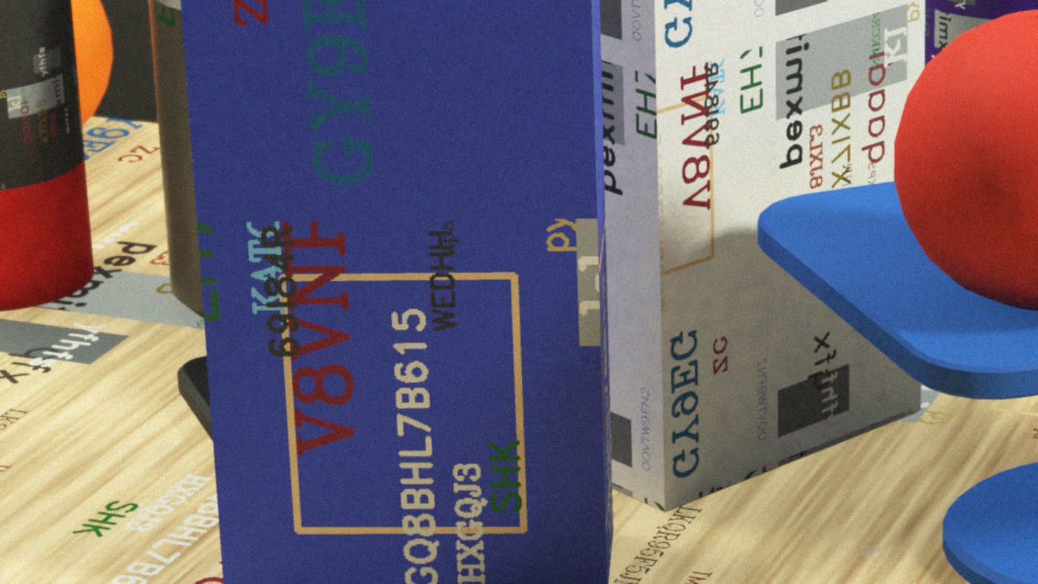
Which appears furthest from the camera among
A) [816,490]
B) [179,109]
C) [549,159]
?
[179,109]

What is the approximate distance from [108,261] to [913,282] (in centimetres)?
36.3

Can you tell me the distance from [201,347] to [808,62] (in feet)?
0.759

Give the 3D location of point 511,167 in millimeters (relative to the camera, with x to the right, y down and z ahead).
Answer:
(-2, -30, 799)

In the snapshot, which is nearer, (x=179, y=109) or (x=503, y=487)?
(x=503, y=487)

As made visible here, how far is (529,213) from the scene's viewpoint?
2.636ft

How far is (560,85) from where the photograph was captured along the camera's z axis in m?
0.791

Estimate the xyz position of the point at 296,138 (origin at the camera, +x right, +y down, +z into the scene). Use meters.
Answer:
(-0.054, -0.037, 0.800)

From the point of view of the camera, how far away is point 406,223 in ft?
2.646

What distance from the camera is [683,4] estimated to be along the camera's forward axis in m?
0.841

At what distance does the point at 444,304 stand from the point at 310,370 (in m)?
0.038

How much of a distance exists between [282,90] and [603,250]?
0.312ft

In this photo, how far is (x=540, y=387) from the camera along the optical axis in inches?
32.28

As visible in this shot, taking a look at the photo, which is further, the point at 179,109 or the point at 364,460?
the point at 179,109

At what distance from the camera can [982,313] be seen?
780 mm

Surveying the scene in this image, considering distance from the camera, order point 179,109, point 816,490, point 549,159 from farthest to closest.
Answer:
point 179,109 > point 816,490 > point 549,159

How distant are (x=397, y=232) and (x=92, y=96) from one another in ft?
1.263

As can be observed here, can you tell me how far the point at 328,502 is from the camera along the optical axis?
835 millimetres

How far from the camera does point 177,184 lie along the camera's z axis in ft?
3.316

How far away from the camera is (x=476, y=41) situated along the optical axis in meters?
0.789

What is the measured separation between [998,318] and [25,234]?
373 mm

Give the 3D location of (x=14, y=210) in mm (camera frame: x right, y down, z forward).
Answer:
(-157, -26, 1032)
